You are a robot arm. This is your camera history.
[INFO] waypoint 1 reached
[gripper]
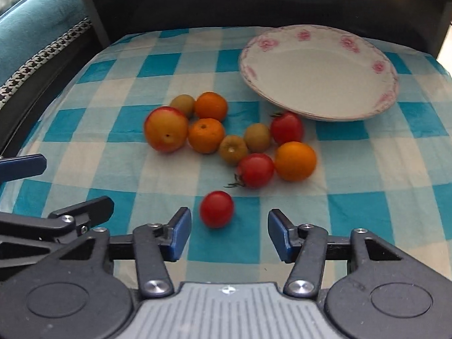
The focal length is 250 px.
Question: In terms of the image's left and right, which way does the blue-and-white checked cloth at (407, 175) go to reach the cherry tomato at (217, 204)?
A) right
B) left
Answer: B

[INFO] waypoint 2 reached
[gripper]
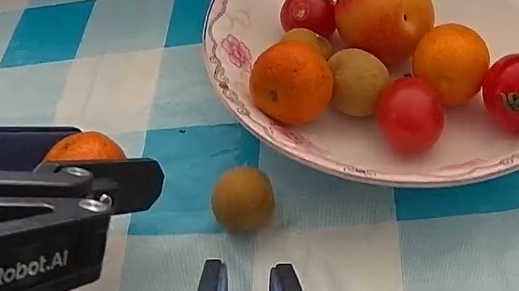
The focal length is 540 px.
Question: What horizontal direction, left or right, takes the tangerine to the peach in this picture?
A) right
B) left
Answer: A

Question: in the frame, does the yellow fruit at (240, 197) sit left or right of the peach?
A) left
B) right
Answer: A

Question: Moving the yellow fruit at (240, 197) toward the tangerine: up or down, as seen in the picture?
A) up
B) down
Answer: A

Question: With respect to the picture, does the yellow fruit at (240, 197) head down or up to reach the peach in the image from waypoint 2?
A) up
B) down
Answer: A

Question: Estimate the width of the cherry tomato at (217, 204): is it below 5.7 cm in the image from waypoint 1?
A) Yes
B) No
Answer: A

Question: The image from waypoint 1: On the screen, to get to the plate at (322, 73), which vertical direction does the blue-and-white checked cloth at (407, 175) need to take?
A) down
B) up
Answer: B

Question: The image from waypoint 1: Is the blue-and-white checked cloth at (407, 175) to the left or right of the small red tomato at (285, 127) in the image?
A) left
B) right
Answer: B

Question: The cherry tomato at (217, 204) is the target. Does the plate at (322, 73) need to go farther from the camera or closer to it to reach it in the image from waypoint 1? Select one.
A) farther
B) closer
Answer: B

